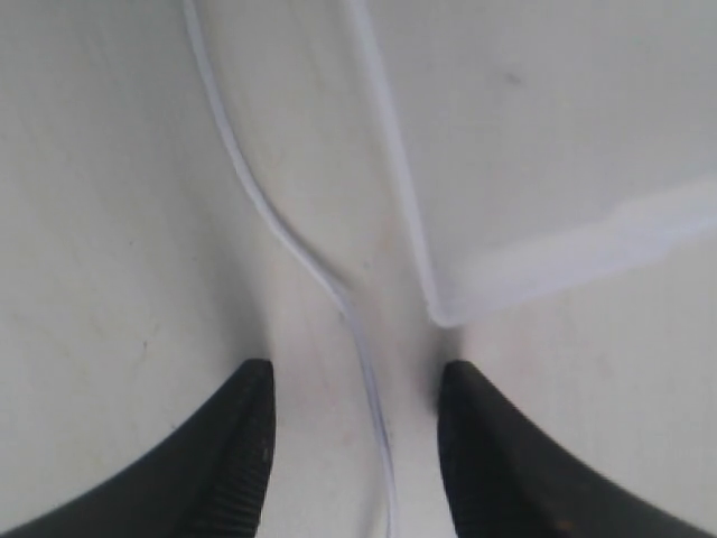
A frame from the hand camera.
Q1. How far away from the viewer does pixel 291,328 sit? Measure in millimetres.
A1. 122 millimetres

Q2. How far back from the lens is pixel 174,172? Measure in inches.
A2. 4.5 inches

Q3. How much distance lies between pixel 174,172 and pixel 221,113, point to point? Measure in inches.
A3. 0.6 inches

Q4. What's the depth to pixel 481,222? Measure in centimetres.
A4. 11.7 centimetres

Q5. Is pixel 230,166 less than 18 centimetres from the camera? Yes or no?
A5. yes

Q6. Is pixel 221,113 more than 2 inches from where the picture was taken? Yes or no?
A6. yes

